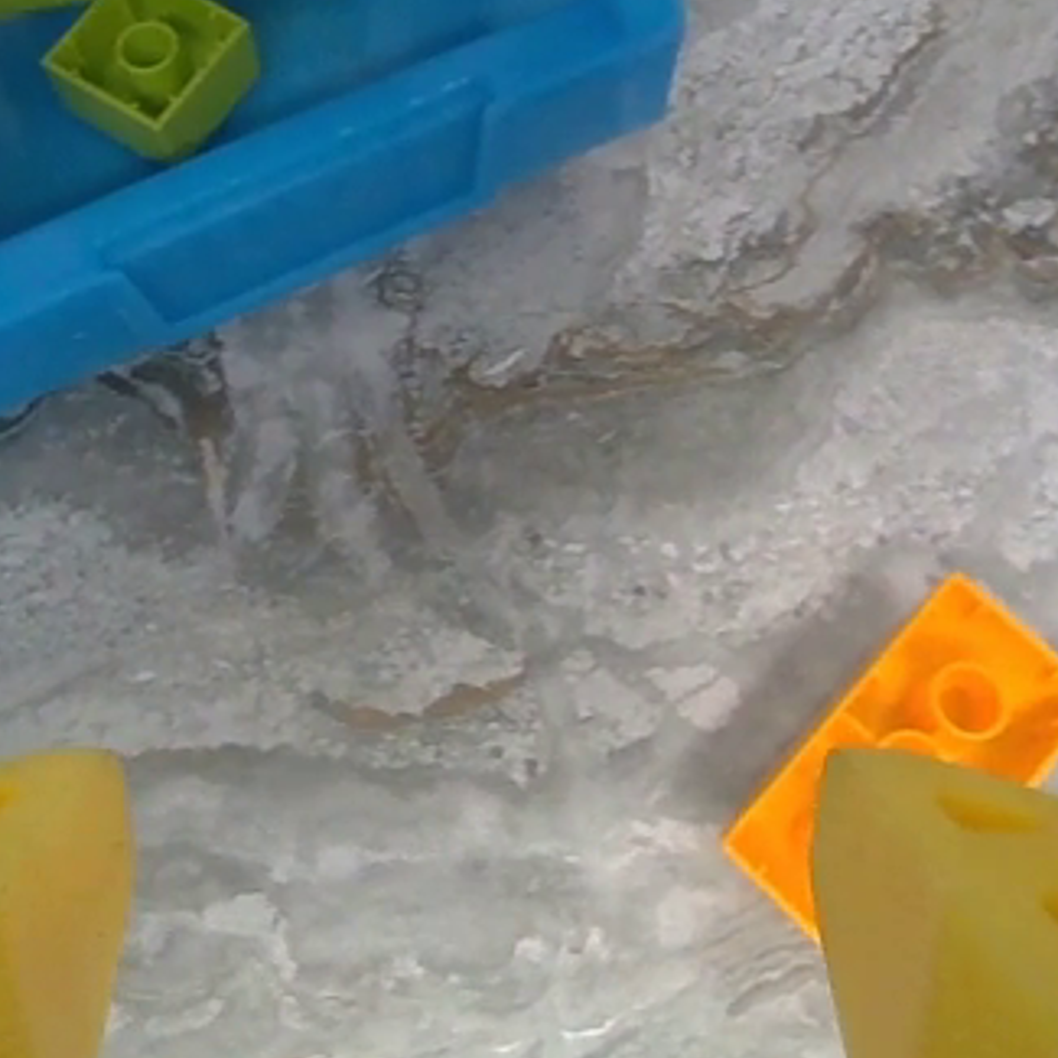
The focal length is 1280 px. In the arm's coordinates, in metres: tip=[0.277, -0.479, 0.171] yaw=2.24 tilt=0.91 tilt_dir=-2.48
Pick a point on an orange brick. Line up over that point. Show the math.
Orange brick: at (926, 727)
Spot straight below the gripper: (465, 908)
Error right in the picture ≈ 0.077 m
Error up in the picture ≈ 0.027 m
Picture right, in the arm's axes = (cos(yaw), sin(yaw)) = (cos(2.24), sin(2.24)) = (-0.620, 0.784)
Picture up, in the arm's axes = (-sin(yaw), cos(yaw)) = (-0.784, -0.620)
Move = error right × picture right + error up × picture up = 0.077 × (-0.620, 0.784) + 0.027 × (-0.784, -0.620) = (-0.069, 0.044) m
New position = tip + move = (0.277, -0.479) + (-0.069, 0.044) = (0.208, -0.435) m
Length of the move = √((-0.069)² + 0.044²) = 0.082 m
Lined up before the move (within 0.02 m)? 0.082 ≥ 0.02, so no
